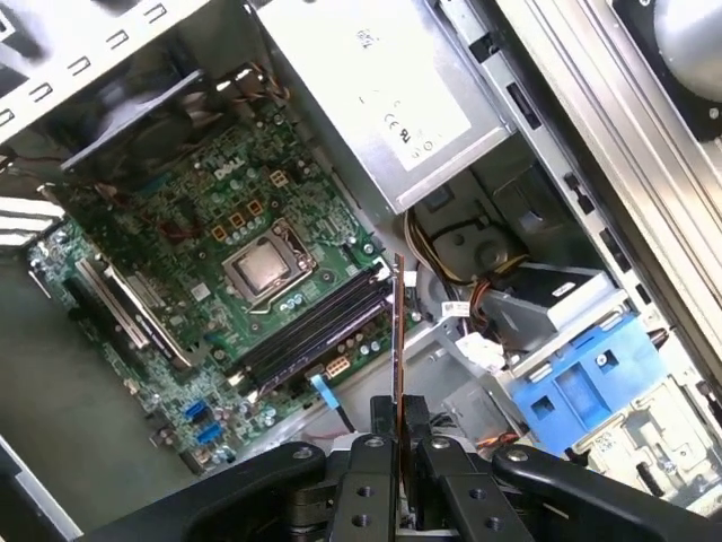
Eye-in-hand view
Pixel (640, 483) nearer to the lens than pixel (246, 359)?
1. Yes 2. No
1. Yes

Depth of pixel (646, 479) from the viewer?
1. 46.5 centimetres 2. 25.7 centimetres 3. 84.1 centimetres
2. 25.7 centimetres

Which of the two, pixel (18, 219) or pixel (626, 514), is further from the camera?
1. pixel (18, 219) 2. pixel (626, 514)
1. pixel (18, 219)

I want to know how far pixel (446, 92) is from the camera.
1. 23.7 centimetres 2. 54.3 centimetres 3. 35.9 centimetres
1. 23.7 centimetres

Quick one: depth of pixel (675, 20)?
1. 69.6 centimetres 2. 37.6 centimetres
2. 37.6 centimetres

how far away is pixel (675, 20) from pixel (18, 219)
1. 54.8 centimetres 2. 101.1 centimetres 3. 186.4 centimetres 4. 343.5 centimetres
1. 54.8 centimetres

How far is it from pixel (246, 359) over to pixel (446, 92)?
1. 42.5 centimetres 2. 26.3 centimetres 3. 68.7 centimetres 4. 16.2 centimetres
2. 26.3 centimetres

